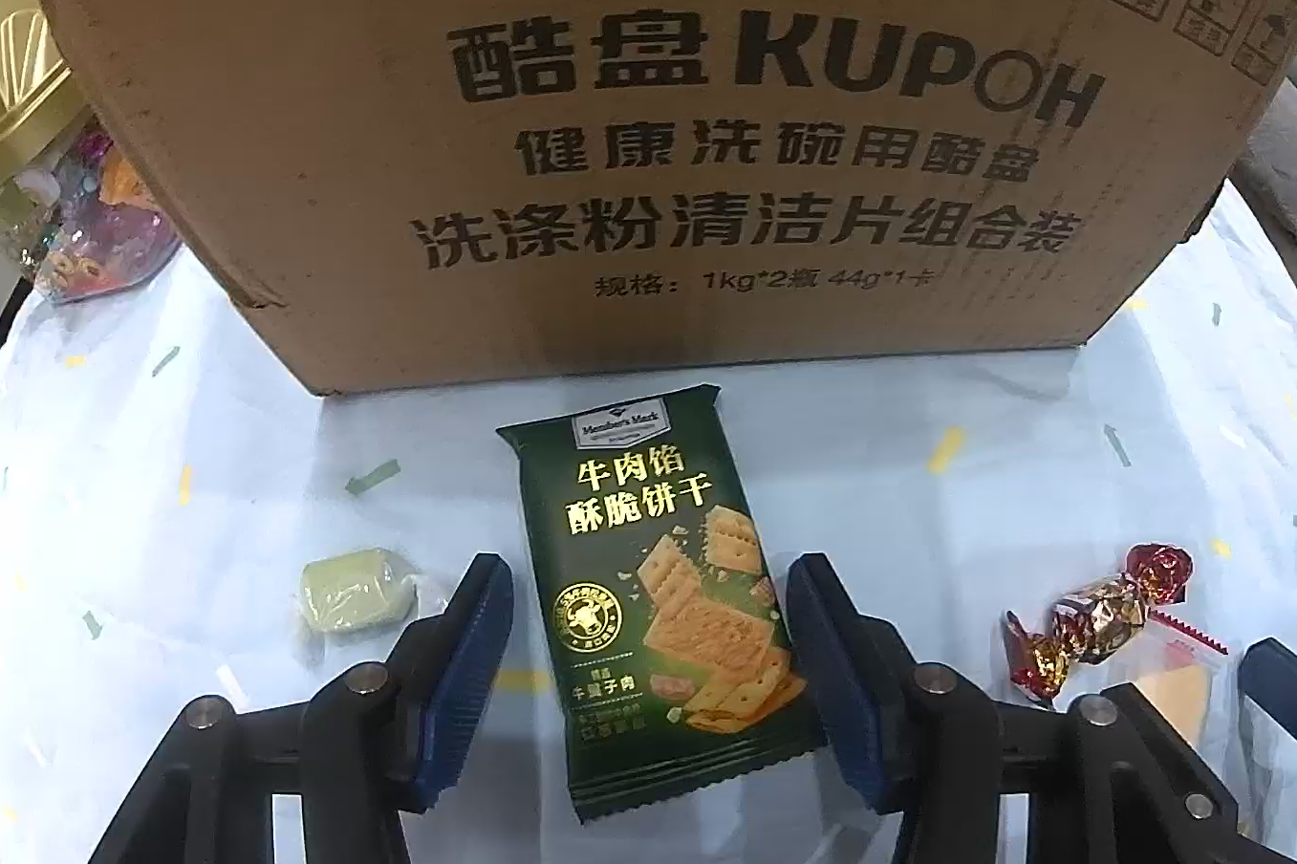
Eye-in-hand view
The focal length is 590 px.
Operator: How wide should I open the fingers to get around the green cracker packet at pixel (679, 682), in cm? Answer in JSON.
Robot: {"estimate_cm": 4.6}
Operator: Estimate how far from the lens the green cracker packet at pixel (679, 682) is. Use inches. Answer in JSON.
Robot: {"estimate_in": 4.1}
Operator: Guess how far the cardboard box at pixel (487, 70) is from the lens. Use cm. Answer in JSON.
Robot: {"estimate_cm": 6.8}
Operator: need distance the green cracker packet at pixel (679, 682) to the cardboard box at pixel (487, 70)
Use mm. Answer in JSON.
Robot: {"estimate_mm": 109}
